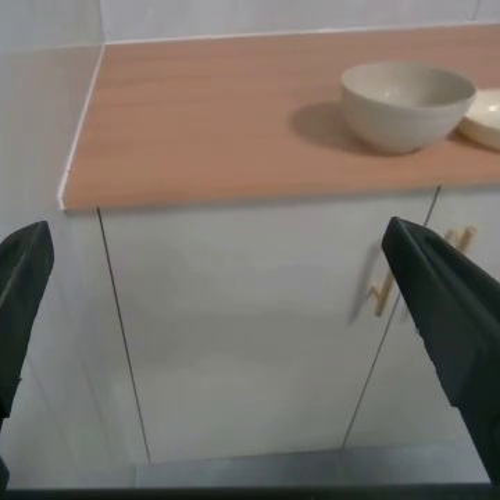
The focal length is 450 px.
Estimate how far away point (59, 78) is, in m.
0.483
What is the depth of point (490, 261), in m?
0.582
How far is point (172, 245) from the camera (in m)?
0.507
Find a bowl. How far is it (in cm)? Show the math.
Position in the image: (381, 103)
Edge pixels: (343, 108), (467, 108)
Size in the image = 467 − 343 = 124 px
True size ≈ 12.2 cm
Distance from the camera = focal length × true size ÷ size in the image = 450 × 12.2 ÷ 124 = 44.3 cm
